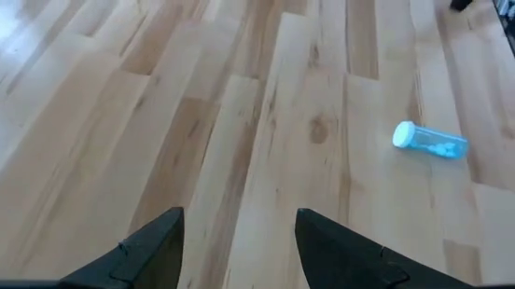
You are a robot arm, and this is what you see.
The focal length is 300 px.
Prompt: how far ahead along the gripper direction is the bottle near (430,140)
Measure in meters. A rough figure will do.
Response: 0.20

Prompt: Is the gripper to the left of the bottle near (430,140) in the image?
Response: Yes.

